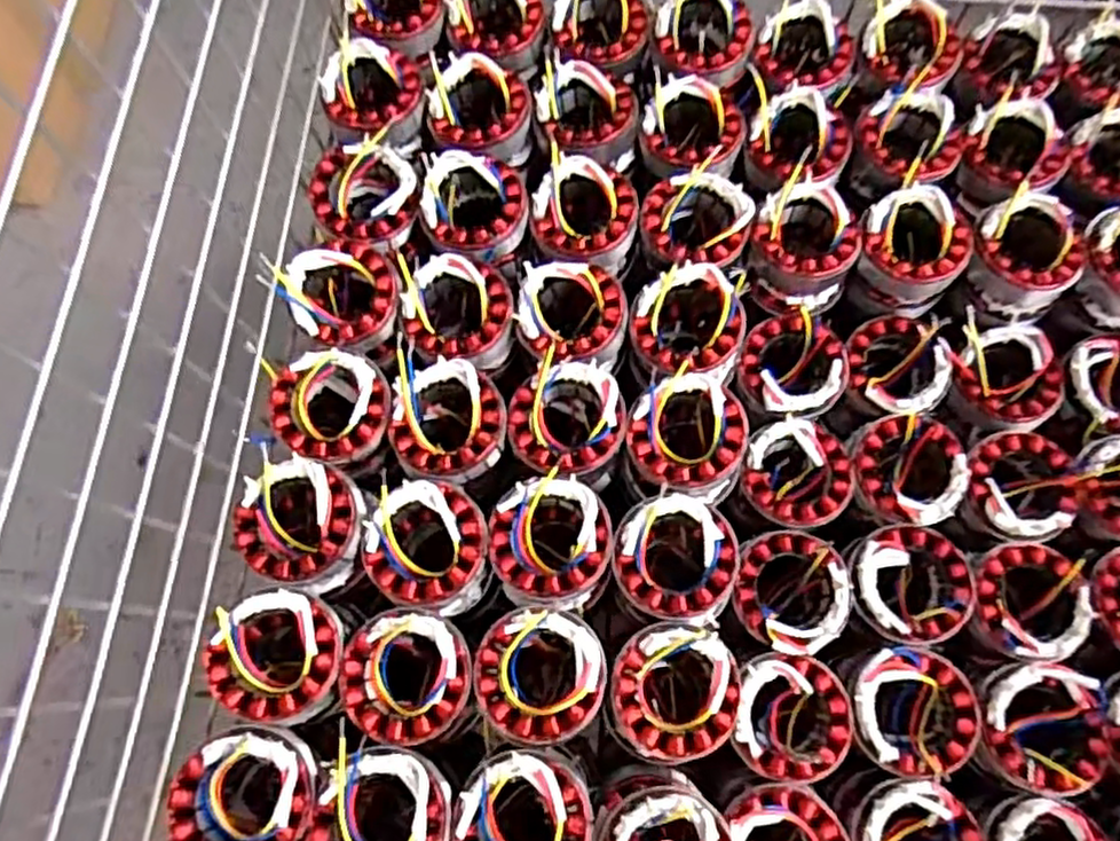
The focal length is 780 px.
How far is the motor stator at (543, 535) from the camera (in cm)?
56.4
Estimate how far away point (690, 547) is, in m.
0.537
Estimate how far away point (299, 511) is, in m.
0.526
